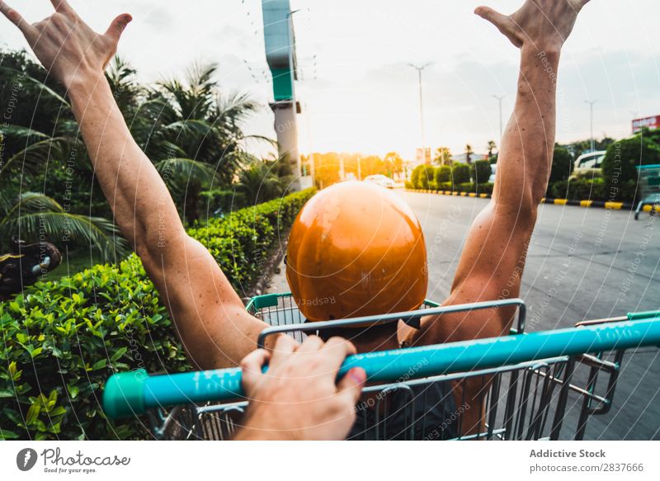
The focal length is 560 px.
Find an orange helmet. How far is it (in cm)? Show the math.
Position in the image: (355, 254)
Endpoints: (286, 267), (423, 241)
Size in the image = sqrt((423 - 286)^2 + (267 - 241)^2) = 139 px
True size ≈ 24.0 cm
Depth = focal length * true size / size in the image = 560 * 24.0 / 139 = 96.7 cm
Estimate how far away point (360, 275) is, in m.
0.953
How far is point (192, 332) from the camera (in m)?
1.000
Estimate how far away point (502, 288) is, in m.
1.023
